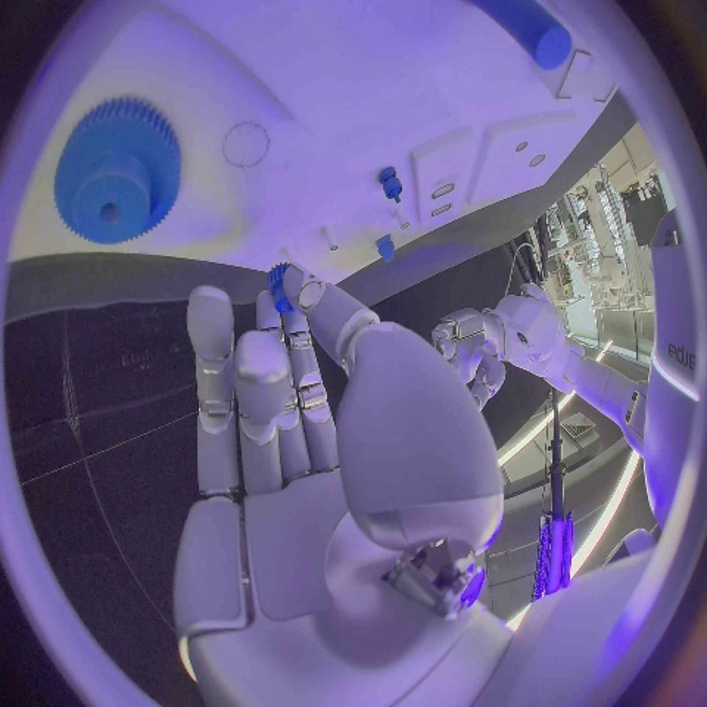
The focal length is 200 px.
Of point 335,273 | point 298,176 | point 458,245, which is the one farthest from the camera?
point 458,245

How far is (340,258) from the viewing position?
0.255m

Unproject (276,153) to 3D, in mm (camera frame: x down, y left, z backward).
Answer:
(-86, 38, -83)

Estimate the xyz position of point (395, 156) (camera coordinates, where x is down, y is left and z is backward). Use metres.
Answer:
(-0.113, -0.035, -0.113)

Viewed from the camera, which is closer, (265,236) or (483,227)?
(265,236)

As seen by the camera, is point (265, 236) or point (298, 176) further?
point (265, 236)

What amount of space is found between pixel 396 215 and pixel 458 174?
73 mm

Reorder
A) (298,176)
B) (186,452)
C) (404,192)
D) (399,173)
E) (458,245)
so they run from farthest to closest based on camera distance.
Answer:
(186,452)
(458,245)
(404,192)
(399,173)
(298,176)

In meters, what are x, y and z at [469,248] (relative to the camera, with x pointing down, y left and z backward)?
(-0.213, -0.311, -0.419)

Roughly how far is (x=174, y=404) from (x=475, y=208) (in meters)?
0.843

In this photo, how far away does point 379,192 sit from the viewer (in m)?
0.149

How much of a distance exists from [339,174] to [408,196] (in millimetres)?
86

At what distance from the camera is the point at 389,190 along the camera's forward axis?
127 millimetres

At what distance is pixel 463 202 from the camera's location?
0.188 metres

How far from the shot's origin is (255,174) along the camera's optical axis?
89 mm

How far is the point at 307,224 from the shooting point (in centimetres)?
15.7

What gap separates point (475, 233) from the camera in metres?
0.325

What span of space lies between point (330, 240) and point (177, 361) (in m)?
0.666

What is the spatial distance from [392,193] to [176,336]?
0.726 m

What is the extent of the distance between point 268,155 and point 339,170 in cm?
5.0

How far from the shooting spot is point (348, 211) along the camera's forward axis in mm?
162

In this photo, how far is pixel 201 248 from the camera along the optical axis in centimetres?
11.8

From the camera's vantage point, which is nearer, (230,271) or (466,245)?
(230,271)
